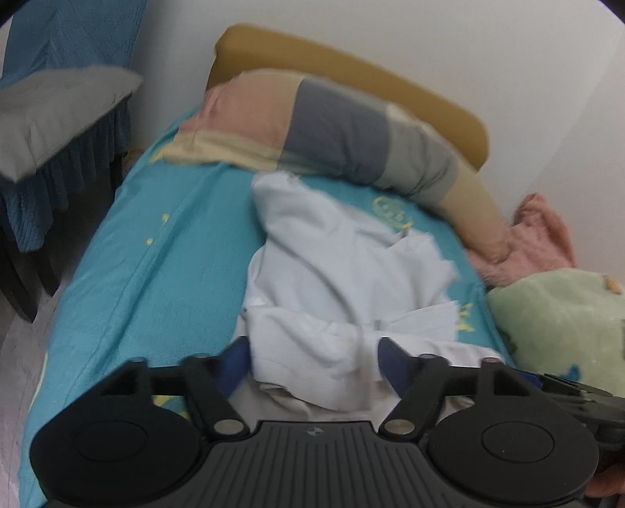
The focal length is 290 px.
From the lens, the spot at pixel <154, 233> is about 25.1 centimeters away.
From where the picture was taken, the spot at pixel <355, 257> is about 25.1 centimeters away.
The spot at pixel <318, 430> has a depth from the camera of 6.1 centimeters.
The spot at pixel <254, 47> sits 51.8 centimeters from the camera.
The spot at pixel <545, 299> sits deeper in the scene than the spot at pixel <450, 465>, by 26.3 centimeters.
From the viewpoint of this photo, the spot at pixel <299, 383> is 15.4 centimeters away.
